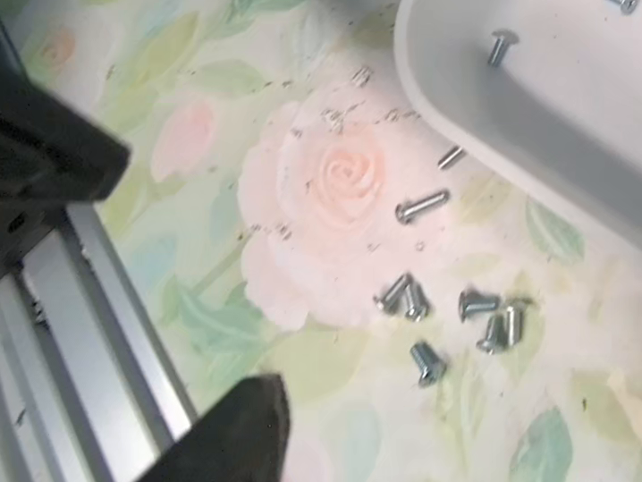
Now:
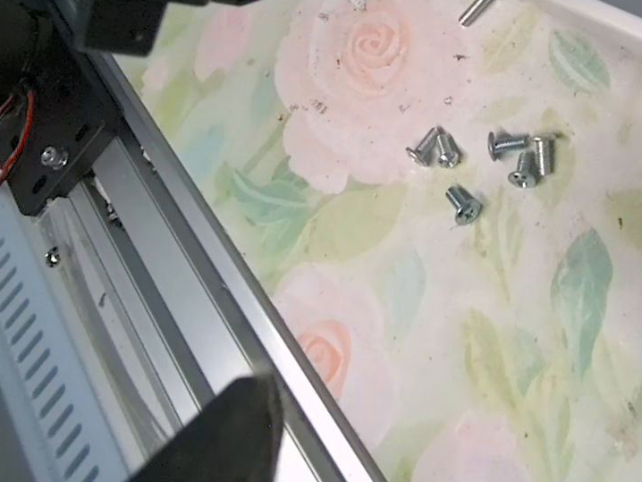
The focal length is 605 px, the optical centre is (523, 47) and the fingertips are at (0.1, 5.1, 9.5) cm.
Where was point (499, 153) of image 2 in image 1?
[468, 313]
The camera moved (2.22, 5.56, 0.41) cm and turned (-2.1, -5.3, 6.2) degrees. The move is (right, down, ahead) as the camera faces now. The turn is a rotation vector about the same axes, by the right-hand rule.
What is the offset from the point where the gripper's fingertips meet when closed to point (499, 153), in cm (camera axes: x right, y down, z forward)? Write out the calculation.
Same point in image 1: (468, 313)
Lens distortion: small, but non-square pixels can throw off triangulation
Estimated depth ~ 26.3 cm
Right of the camera ~ -1.0 cm
Down from the camera ~ 4.3 cm
Offset = (right, down, depth) - fingertips = (-1.0, 4.3, 26.3) - (0.1, 5.1, 9.5) = (-1.1, -0.8, 16.8) cm
Is that point where the fingertips would close? no
